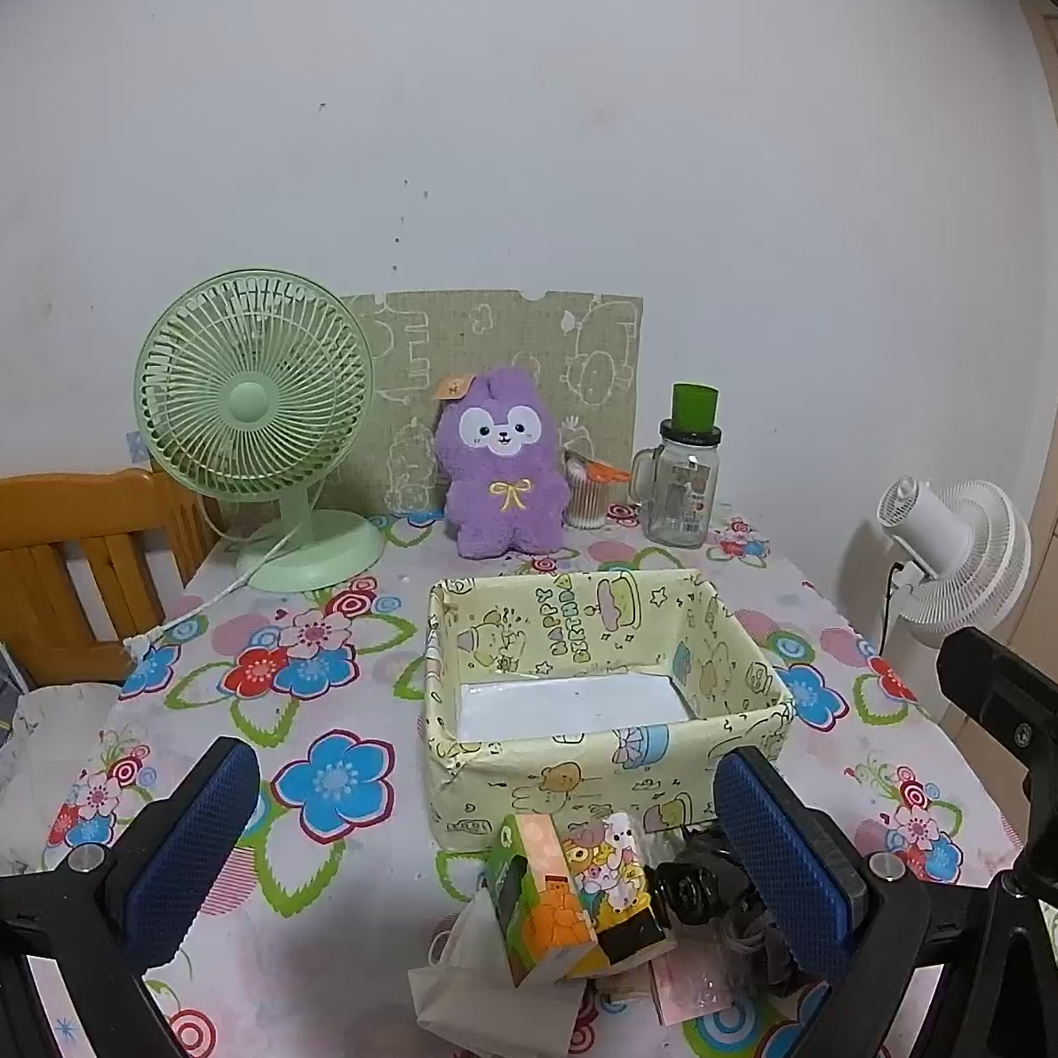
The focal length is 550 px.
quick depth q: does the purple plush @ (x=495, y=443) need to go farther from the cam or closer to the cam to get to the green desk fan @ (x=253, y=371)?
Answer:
Closer
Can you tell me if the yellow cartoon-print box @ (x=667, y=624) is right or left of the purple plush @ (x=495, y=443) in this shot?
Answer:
Right
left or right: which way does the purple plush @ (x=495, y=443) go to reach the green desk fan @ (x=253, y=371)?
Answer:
Left
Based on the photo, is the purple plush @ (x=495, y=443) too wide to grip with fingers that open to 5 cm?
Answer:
Yes
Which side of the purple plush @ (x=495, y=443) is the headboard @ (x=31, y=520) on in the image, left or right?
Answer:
Left
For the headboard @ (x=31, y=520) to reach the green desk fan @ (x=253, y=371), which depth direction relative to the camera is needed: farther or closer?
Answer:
Closer
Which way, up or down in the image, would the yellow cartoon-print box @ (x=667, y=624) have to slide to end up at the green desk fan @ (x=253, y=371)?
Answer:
Up
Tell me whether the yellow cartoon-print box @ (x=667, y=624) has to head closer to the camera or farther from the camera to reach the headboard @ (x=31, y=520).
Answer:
Farther
